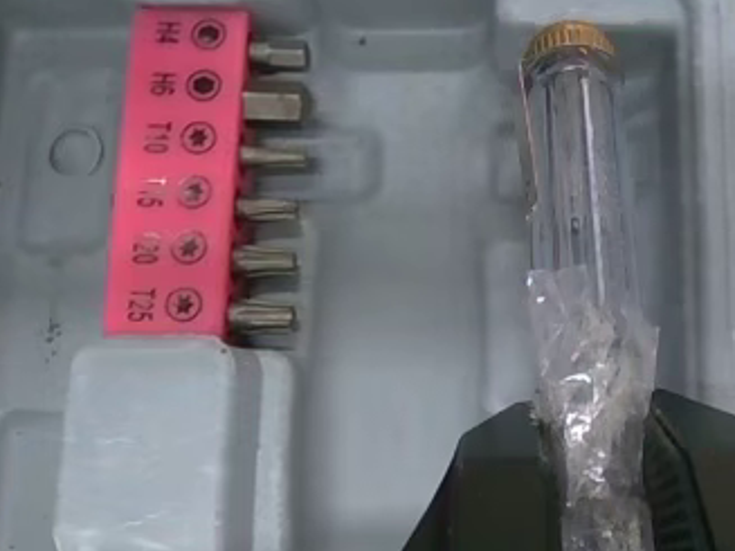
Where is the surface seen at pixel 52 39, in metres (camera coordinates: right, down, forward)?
(-0.046, -0.035, 0.142)

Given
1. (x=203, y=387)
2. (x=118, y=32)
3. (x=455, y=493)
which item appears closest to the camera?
(x=455, y=493)

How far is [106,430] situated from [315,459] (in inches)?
1.03

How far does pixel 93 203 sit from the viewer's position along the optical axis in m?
0.138

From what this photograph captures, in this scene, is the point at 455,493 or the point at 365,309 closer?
the point at 455,493

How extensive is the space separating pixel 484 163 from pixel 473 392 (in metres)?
0.033

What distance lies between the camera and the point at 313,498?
0.119m

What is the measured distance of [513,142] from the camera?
0.416 feet

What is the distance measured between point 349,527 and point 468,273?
1.49 inches

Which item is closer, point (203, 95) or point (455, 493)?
point (455, 493)

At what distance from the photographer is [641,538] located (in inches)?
3.30

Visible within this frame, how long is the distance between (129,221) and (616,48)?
69 mm

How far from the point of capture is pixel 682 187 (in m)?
0.114

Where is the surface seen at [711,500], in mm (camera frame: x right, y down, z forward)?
(28, 18, 69)

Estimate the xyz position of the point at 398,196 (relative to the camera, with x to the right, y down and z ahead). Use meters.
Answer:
(0.005, -0.011, 0.126)

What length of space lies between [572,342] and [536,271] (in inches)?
0.49

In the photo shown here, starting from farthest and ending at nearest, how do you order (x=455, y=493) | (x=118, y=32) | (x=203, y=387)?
1. (x=118, y=32)
2. (x=203, y=387)
3. (x=455, y=493)

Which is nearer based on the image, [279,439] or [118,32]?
[279,439]

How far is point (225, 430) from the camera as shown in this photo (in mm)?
113

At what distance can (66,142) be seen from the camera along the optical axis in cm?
14.0

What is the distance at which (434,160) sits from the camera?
0.127 meters

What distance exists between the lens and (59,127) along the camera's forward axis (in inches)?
5.54
